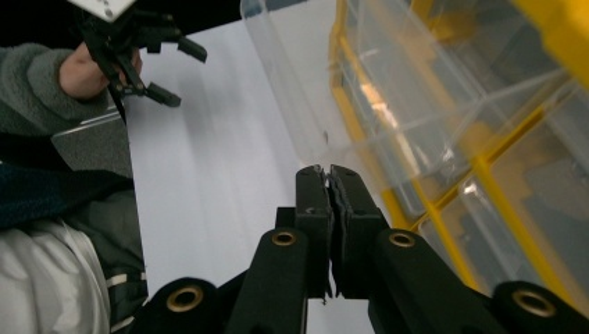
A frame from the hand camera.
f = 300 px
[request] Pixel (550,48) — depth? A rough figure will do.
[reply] Approximately 12 centimetres.
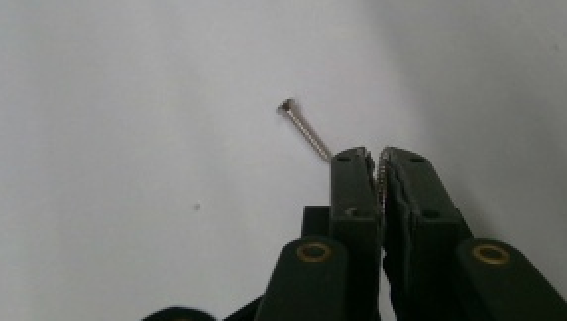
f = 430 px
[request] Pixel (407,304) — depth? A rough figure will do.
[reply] Approximately 7 centimetres.
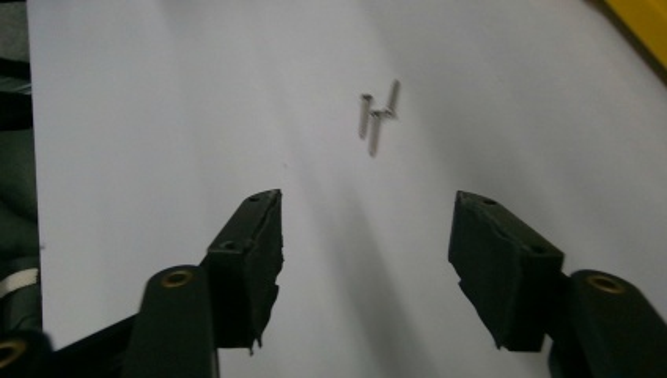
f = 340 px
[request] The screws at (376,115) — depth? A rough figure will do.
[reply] Approximately 18 centimetres.
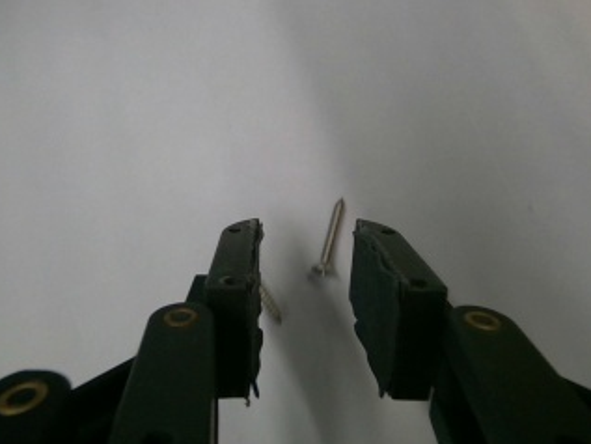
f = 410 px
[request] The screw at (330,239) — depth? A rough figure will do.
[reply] Approximately 12 centimetres.
